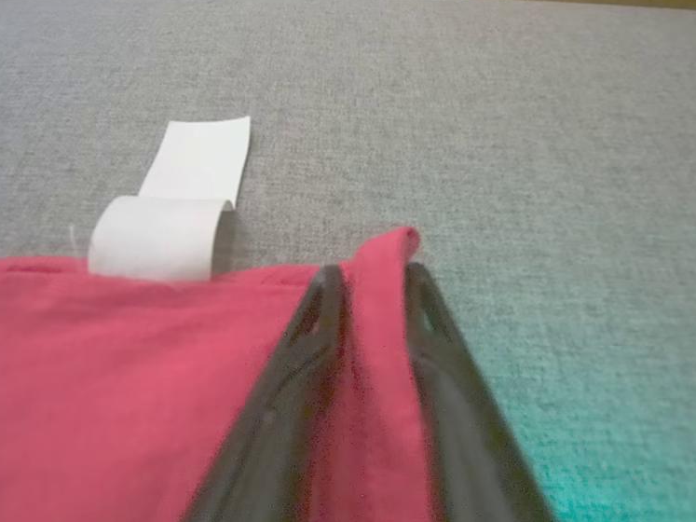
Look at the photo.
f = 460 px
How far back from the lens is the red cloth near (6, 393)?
8.5 cm.

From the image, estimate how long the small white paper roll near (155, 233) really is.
2.8 cm.

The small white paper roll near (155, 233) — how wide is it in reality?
1.9 cm.

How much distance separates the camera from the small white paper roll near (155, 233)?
10.2 cm.

